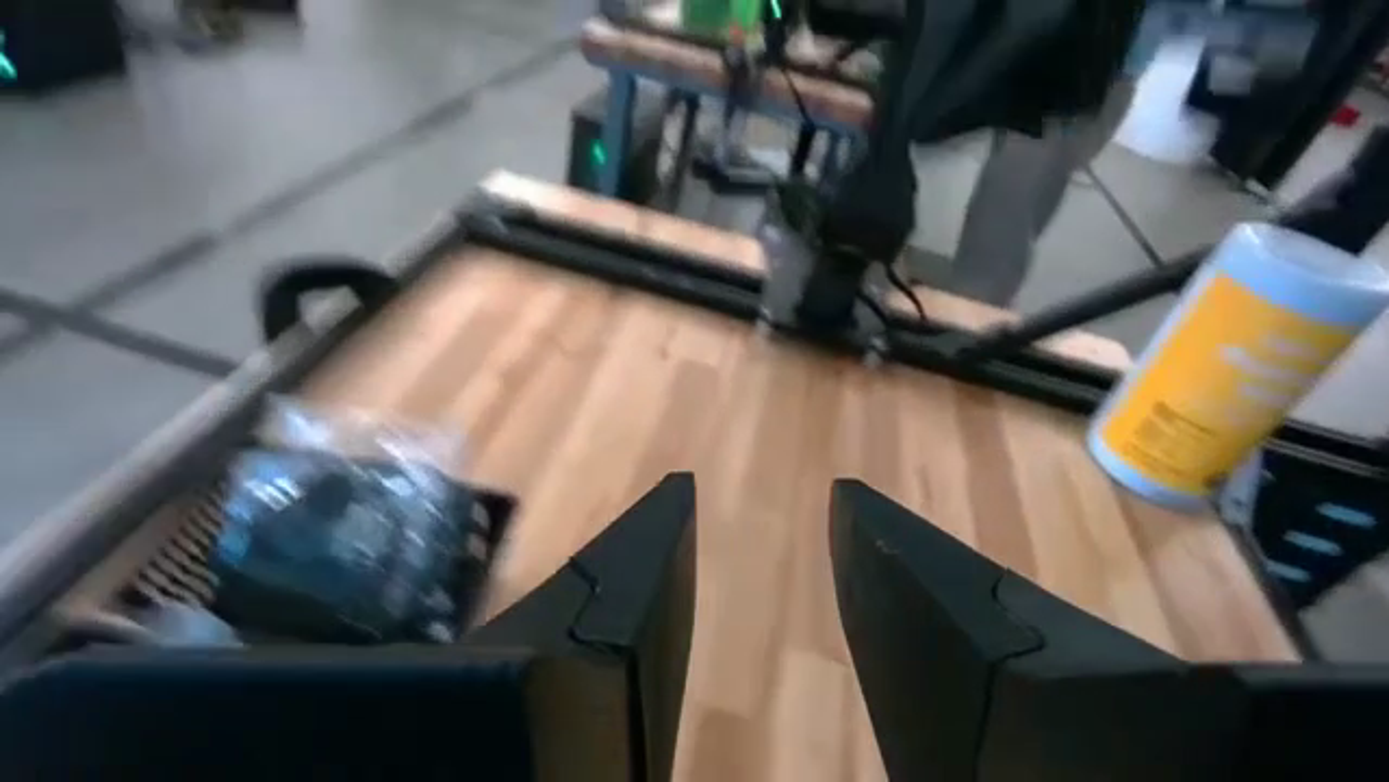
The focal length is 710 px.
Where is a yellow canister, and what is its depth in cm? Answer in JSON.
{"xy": [1285, 296], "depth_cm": 49.7}
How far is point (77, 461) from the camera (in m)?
1.48
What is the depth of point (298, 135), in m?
3.03
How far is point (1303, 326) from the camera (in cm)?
49.9
